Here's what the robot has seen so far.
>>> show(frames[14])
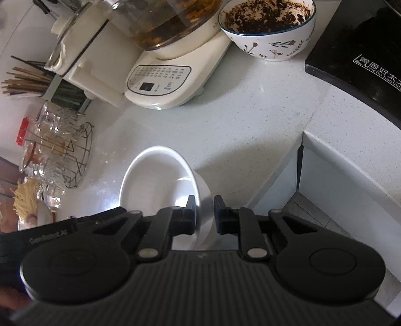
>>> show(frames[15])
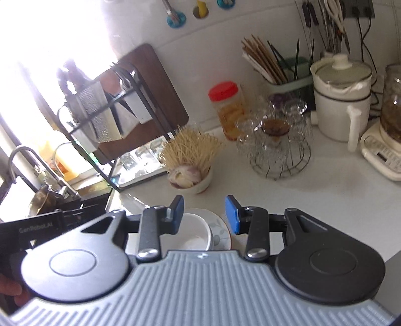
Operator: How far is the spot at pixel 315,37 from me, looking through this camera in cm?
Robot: 42.7 centimetres
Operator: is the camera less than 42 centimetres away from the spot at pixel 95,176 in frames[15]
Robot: no
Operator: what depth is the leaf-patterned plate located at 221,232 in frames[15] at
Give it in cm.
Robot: 34.1 centimetres
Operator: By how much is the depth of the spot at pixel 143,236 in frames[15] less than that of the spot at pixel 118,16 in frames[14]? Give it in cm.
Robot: 11.8 centimetres
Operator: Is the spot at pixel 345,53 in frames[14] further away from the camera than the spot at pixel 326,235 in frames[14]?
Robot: yes
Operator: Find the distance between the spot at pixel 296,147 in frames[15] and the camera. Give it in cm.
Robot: 46.1 centimetres
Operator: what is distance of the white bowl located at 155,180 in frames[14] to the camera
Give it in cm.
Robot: 18.0 centimetres
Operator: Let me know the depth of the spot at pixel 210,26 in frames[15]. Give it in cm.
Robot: 46.2 centimetres
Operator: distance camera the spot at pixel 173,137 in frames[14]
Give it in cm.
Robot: 24.6 centimetres
